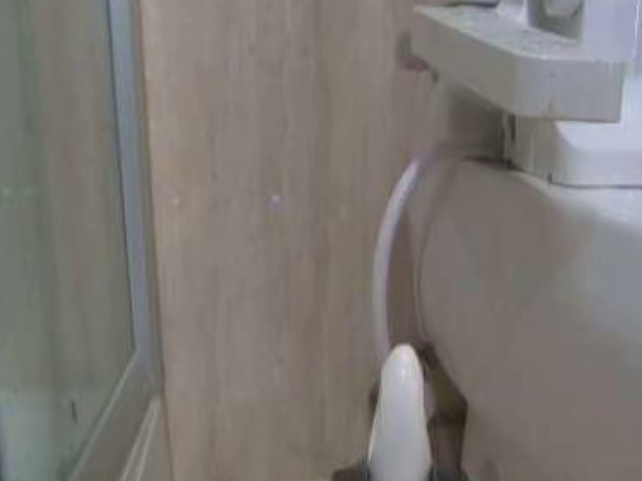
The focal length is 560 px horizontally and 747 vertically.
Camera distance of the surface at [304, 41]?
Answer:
Roughly 73 centimeters.
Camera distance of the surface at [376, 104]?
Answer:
Roughly 75 centimeters.
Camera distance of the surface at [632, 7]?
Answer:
Roughly 45 centimeters.
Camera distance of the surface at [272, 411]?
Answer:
Roughly 79 centimeters.
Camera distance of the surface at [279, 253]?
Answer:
Roughly 76 centimeters.
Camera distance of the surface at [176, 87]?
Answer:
Roughly 72 centimeters.
